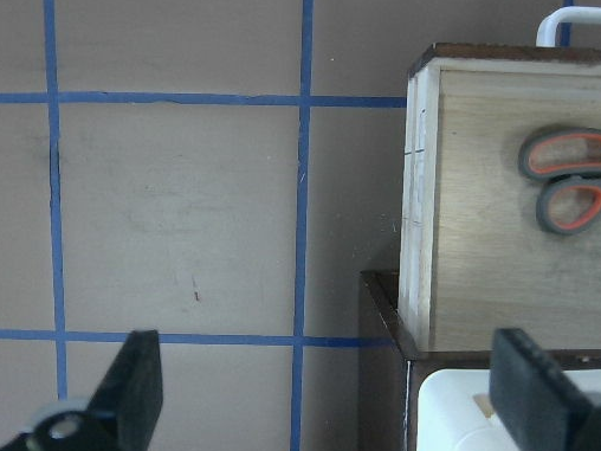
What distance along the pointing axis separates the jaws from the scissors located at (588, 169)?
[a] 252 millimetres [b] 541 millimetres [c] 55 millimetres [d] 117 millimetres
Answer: a
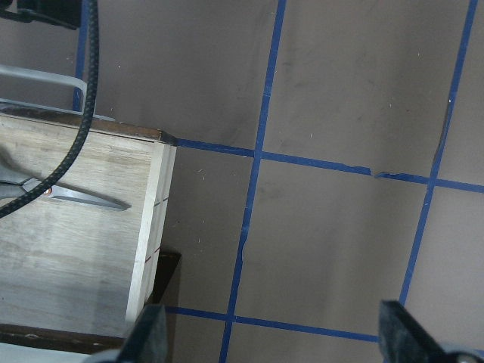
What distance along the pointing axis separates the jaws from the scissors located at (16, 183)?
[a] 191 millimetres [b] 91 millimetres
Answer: a
